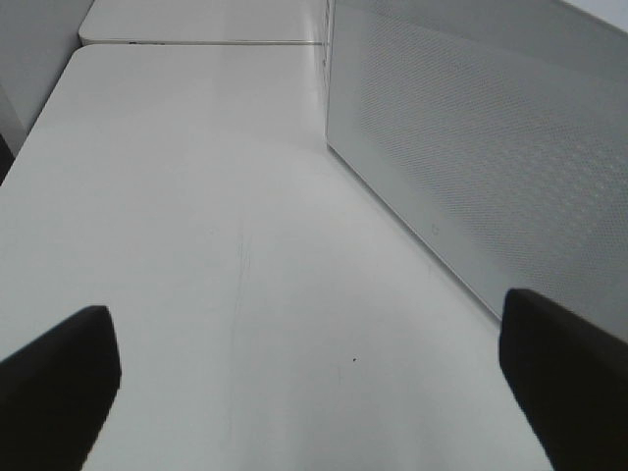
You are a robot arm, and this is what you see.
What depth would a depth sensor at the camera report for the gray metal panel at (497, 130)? 330 mm from the camera.
